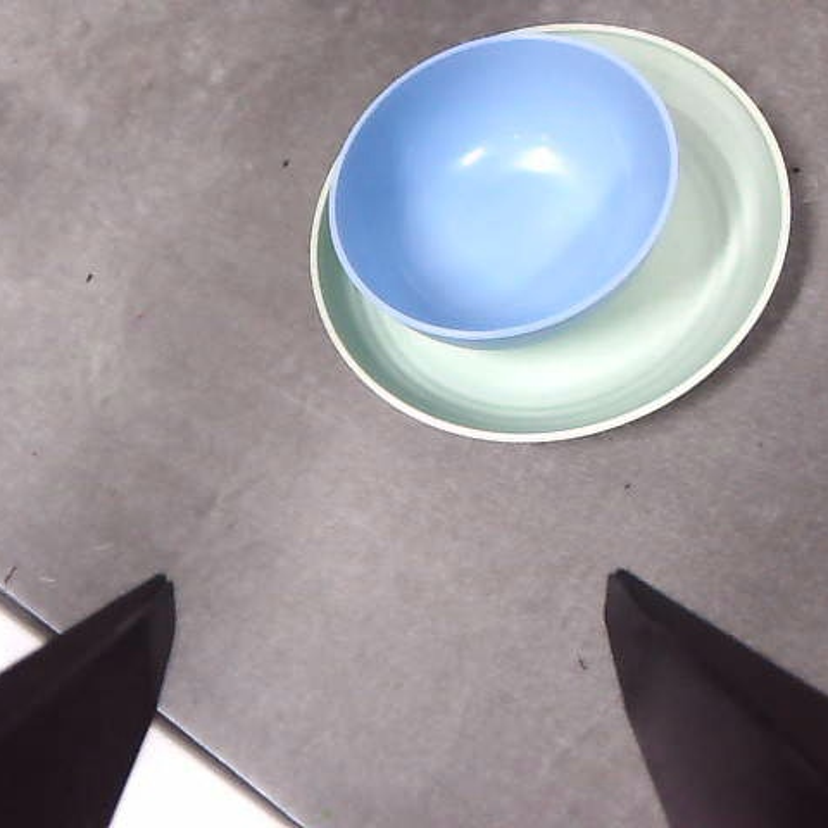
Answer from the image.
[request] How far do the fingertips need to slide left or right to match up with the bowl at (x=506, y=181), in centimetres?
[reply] right: 5.6 centimetres
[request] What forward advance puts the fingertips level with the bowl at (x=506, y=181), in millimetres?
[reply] around 289 millimetres
